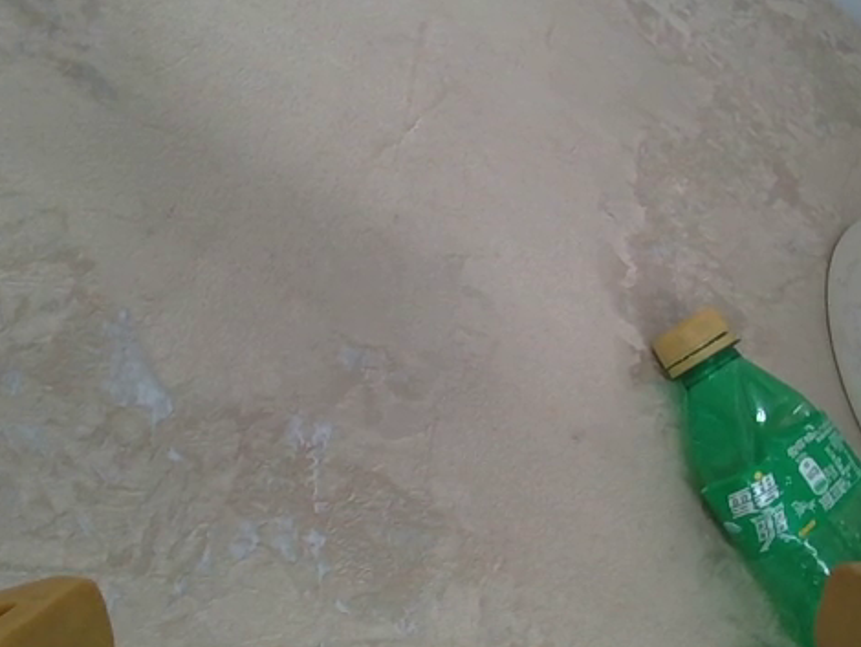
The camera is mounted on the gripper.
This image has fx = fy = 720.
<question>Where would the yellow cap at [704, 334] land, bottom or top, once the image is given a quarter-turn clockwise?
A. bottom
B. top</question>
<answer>A</answer>
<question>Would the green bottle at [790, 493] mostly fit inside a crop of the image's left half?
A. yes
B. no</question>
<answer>B</answer>
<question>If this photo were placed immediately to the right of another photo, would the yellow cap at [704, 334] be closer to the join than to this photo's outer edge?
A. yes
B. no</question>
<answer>B</answer>
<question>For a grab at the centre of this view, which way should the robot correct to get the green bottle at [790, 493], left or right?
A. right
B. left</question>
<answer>A</answer>
